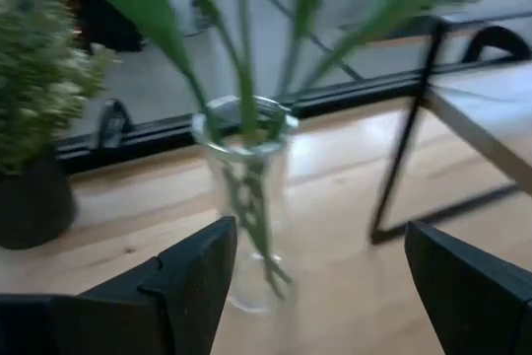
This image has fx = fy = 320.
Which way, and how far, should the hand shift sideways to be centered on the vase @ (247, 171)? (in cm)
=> 3.3 centimeters left.
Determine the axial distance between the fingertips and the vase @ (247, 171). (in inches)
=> 1.8 inches.
